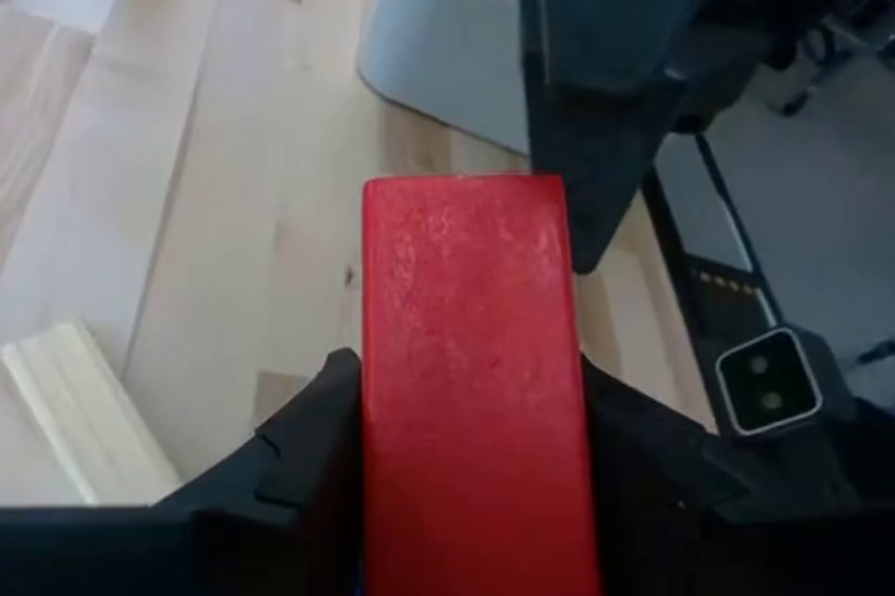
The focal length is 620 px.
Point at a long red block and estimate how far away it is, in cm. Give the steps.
Position in the image: (480, 537)
Edges: (362, 398), (581, 395)
Size in the image = √((581 - 362)² + (398 - 395)²) = 219 px
Real size ≈ 2.8 cm
Distance = focal length × real size / size in the image = 620 × 2.8 / 219 = 7.9 cm
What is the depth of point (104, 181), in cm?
23.3
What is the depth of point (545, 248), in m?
0.086
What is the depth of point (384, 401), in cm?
8.1
